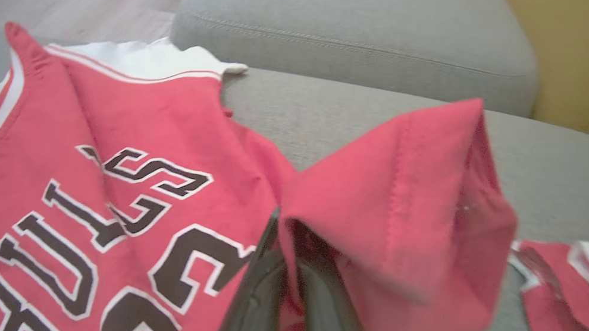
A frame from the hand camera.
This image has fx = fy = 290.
- depth from camera for the surface at (564, 304)
Roughly is fine.
- 148 mm.
- Estimate the camera's range to the surface at (525, 198). Roughly is fine.
- 218 mm.
- From the surface at (308, 114), how far is the surface at (104, 37)? Roughly is fine.
- 1045 mm.
- How far is the surface at (476, 50) from me, looking through this camera? Roughly is fine.
- 435 mm.
- Farther one, the surface at (308, 114) or the surface at (104, 37)?
- The surface at (104, 37).
- How far does the surface at (564, 304) sit from the surface at (525, 198)? Roughly is fine.
- 90 mm.
- What distance separates the surface at (266, 9) from the camera? Roughly is fine.
- 436 mm.
- how far between the surface at (266, 9) and the surface at (271, 134)
Roughly is fine.
- 286 mm.
